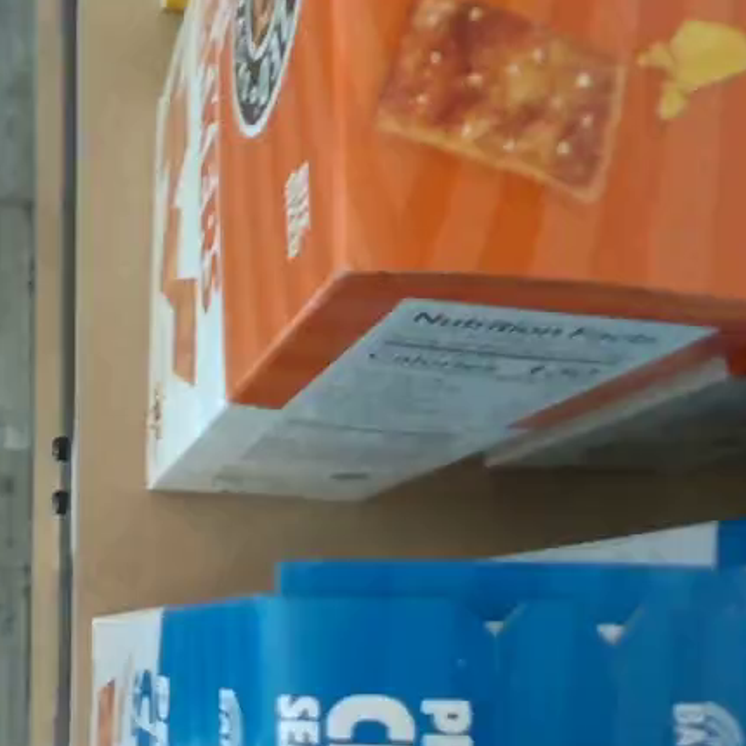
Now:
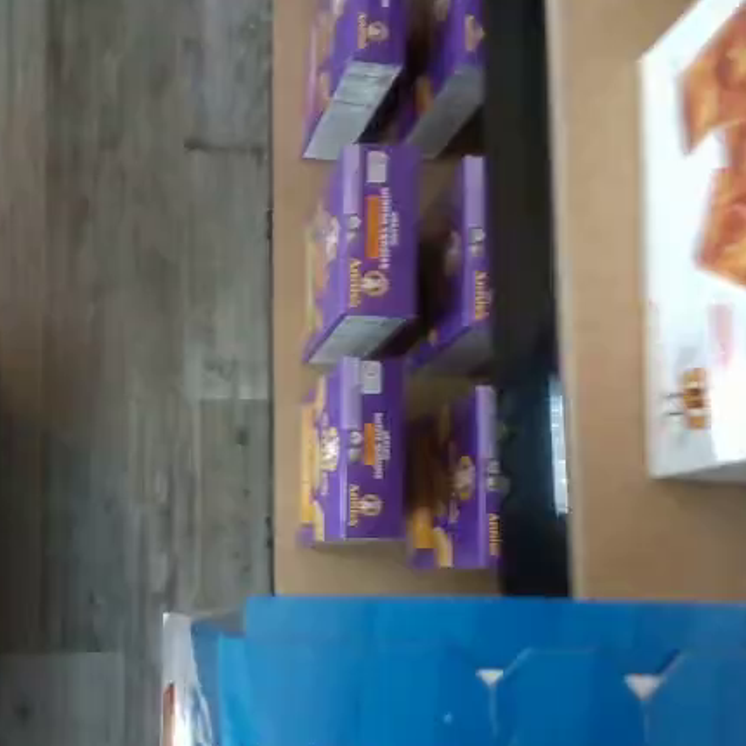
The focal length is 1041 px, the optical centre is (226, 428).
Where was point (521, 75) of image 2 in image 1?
[70, 121]
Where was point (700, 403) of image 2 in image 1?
[159, 415]
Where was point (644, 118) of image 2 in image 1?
[154, 161]
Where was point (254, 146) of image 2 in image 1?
[23, 201]
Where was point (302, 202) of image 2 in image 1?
hidden
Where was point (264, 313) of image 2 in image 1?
[30, 362]
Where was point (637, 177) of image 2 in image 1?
[148, 214]
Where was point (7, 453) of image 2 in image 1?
out of view
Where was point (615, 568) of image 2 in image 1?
[110, 573]
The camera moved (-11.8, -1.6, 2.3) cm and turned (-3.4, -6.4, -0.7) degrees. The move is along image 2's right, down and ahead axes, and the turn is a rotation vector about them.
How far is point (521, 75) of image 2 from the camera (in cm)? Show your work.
Match in image 1: (70, 121)
Lens distortion: small
With the camera's turn undone = (70, 121) rotated by (3.4, 6.4, 0.7) degrees = (190, 55)
Disparity in x = 190 − 521 = -331 px
Pixels from centre = 190 − 226 = -36 px
Depth = (focal length × move right − pixels from centre × move ahead) / disparity = (1041 × (-11.8) − (-36) × 2.3) / (-331) = (-12283.8 − (-82.8)) / (-331) = -12201 / (-331) = 36.9 cm
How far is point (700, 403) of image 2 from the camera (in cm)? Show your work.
Match in image 1: (159, 415)
Lens distortion: small
With the camera's turn undone = (159, 415) rotated by (3.4, 6.4, 0.7) degrees = (276, 353)
Disparity in x = 276 − 700 = -424 px
Pixels from centre = 276 − 226 = 50 px
Depth = (focal length × move right − pixels from centre × move ahead) / disparity = (1041 × (-11.8) − 50 × 2.3) / (-424) = (-12283.8 − 115) / (-424) = -12398.8 / (-424) = 29.2 cm
